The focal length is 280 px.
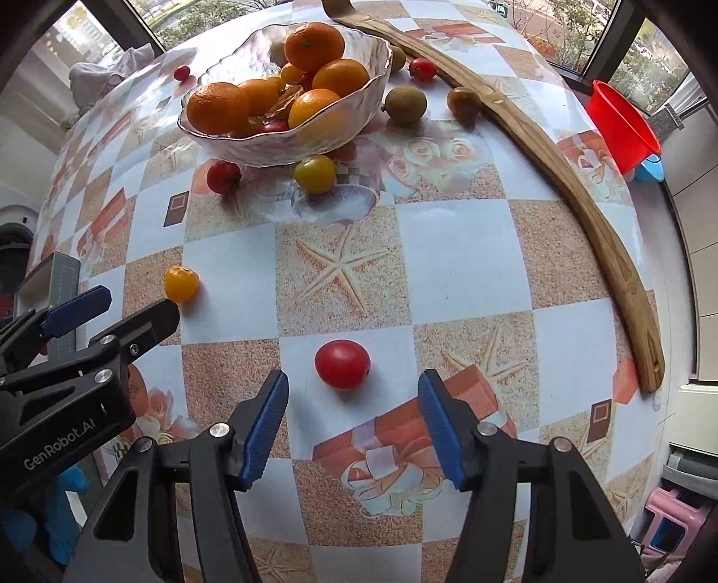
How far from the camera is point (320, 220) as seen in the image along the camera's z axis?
13.9 centimetres

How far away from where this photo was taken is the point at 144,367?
0.464 feet

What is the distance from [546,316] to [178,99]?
360 mm

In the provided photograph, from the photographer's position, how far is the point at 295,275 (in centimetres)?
13.7

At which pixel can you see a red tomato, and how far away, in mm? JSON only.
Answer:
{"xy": [342, 364], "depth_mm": 111}

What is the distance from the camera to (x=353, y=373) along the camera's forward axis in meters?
0.111

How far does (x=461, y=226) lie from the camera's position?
0.130 m

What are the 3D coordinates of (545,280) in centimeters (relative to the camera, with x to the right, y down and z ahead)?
(10.3, -1.4, 12.1)

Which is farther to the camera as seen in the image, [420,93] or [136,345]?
[420,93]

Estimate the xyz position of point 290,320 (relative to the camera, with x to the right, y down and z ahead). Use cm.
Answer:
(-3.0, 0.7, 13.4)

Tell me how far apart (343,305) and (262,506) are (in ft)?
0.408

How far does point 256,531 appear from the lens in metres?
0.119

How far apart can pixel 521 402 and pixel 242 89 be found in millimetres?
225

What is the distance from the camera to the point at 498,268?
0.125 metres

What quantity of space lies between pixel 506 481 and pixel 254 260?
145 millimetres

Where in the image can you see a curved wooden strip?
[596,232]

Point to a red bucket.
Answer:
(621, 130)

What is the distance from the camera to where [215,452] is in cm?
6.2

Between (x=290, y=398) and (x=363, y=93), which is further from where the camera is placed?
(x=290, y=398)
